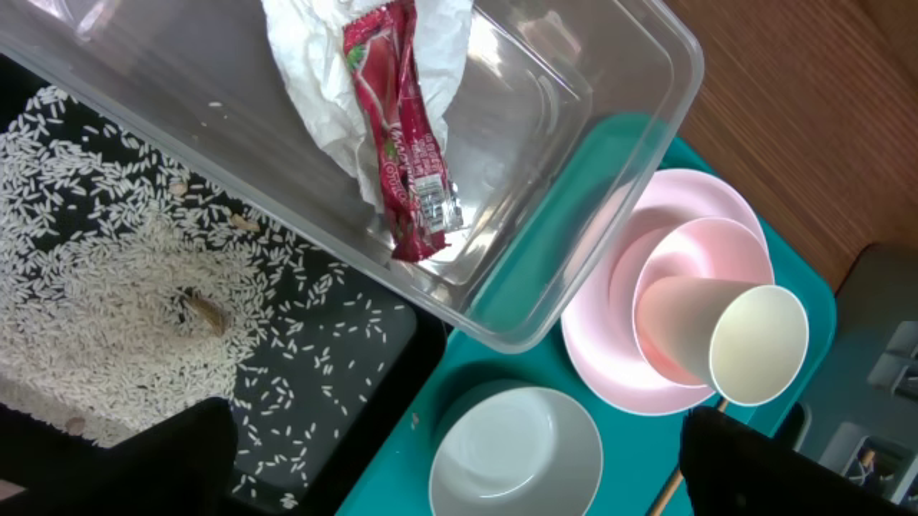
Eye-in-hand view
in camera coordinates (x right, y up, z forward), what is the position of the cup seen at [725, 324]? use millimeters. [154, -38, 270]
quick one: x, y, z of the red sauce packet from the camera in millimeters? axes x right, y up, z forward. [-24, 33, 270]
